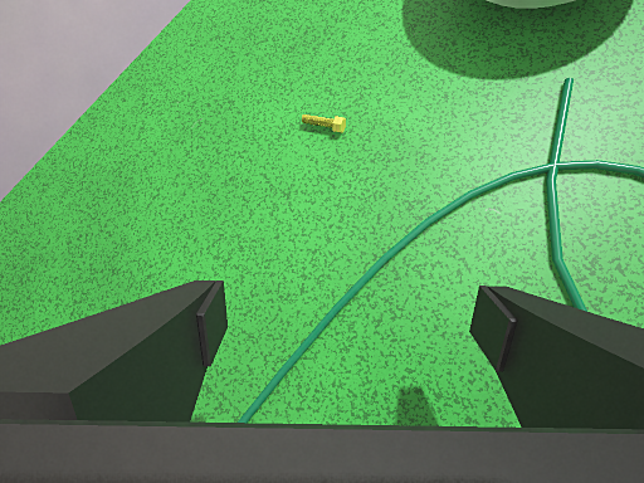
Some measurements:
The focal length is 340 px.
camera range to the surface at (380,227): 7 inches
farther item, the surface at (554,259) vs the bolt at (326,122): The bolt at (326,122)
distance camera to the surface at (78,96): 15 inches
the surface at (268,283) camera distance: 7 inches
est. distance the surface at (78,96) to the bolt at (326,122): 14 inches
